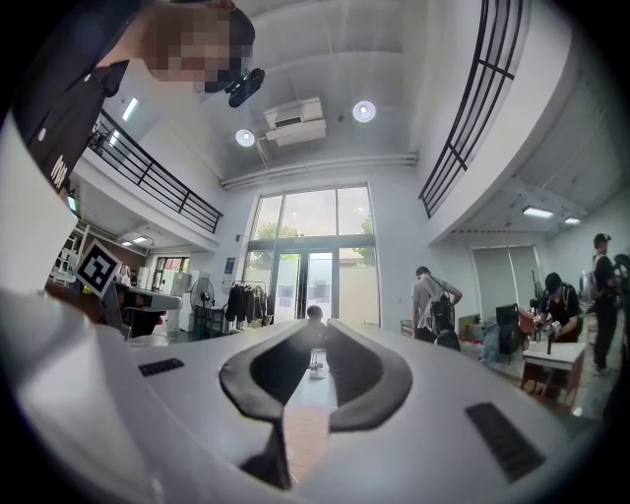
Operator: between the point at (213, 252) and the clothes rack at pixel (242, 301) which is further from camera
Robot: The point at (213, 252) is the farther one.
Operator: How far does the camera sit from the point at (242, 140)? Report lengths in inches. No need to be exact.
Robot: About 123 in.
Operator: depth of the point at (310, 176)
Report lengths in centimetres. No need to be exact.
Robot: It's about 415 cm away.
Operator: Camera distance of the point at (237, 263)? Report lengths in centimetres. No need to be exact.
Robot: Approximately 366 cm.
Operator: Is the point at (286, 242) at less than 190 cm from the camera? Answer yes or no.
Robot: No.
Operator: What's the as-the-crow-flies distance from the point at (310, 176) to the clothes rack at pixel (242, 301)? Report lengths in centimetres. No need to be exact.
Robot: approx 383 cm
